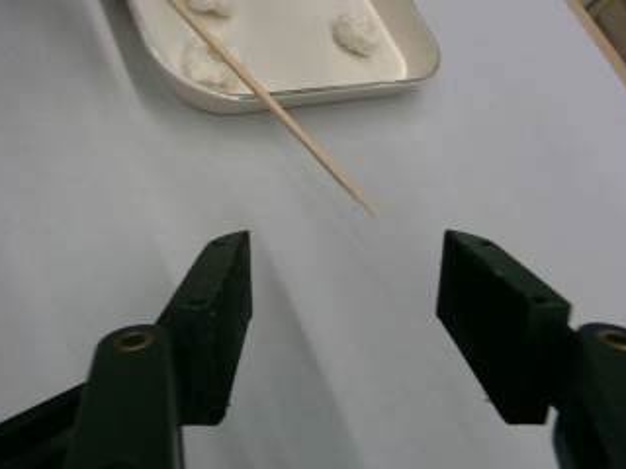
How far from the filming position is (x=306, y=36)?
0.210 metres

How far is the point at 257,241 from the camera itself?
0.511 feet

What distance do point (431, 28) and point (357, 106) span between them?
0.338 feet

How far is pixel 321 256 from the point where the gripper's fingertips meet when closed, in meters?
0.052

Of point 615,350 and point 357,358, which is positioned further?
point 357,358

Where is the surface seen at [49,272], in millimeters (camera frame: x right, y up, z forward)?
(-77, -11, 123)

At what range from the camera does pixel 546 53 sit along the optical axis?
31.9cm

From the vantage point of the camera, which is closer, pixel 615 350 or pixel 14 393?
pixel 615 350

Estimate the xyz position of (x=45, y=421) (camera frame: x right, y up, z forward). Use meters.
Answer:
(-0.038, -0.027, 0.060)

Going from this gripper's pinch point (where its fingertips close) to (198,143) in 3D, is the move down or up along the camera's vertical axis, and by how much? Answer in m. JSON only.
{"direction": "up", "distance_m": 0.041}

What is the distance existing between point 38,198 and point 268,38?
0.408 feet

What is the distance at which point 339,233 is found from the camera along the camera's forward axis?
0.173 meters

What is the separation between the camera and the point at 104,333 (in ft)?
0.402

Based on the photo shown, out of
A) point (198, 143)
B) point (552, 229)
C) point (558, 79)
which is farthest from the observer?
point (558, 79)

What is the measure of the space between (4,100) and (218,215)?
3.10 inches

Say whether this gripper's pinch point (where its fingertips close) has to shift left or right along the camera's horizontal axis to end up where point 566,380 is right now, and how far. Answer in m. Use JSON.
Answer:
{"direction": "right", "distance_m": 0.031}

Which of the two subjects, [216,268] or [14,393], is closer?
[216,268]

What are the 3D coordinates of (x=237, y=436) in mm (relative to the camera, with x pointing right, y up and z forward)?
(-22, -60, 126)

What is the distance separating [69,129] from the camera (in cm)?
14.3

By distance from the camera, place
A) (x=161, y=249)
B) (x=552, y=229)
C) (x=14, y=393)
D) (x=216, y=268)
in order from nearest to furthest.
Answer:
(x=216, y=268) → (x=14, y=393) → (x=161, y=249) → (x=552, y=229)

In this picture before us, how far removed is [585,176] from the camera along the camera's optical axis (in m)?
0.270

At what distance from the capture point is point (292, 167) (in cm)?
17.7

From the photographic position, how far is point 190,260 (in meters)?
0.142

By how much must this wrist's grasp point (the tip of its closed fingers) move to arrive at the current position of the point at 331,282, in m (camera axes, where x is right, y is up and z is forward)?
(-0.001, -0.012, 0.049)

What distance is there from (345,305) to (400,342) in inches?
1.03

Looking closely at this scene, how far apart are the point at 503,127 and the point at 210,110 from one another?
0.178 metres

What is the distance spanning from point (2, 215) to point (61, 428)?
0.090 meters
